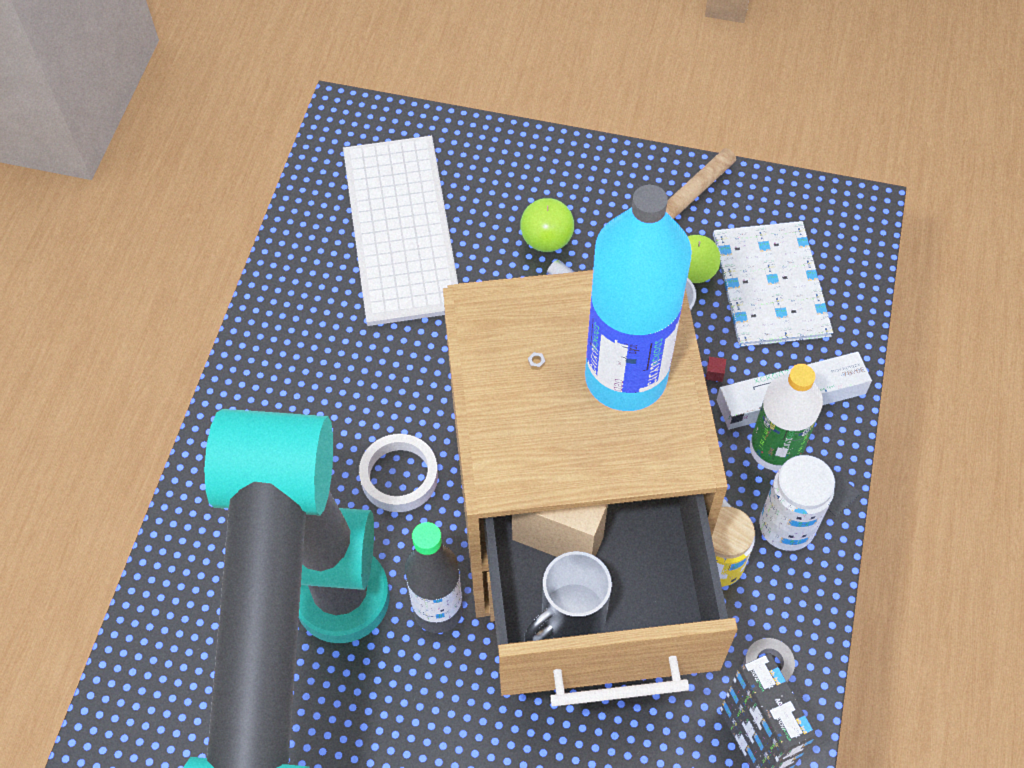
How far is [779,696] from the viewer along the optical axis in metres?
1.425

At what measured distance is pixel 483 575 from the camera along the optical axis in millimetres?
1658

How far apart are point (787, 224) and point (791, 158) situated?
3.957 feet

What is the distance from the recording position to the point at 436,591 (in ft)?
4.964

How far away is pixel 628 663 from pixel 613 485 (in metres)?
0.181

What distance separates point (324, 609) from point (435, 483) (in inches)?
8.68

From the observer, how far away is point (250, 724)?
1.099m

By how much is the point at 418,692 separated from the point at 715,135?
1.843 m

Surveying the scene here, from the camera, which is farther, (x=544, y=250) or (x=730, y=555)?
(x=544, y=250)

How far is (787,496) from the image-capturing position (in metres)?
1.570

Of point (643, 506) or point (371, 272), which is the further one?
point (371, 272)

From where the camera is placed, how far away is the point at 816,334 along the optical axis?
182.1cm

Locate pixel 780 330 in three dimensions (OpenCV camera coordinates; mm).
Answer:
(359, -72, 1824)

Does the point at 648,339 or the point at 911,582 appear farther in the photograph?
the point at 911,582

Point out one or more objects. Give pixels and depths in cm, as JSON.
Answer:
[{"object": "book", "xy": [772, 284], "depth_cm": 186.0}]

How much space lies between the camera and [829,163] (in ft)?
10.000

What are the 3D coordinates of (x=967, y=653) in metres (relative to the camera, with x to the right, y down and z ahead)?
(0.836, 0.494, 2.501)

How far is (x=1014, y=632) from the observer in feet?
8.266
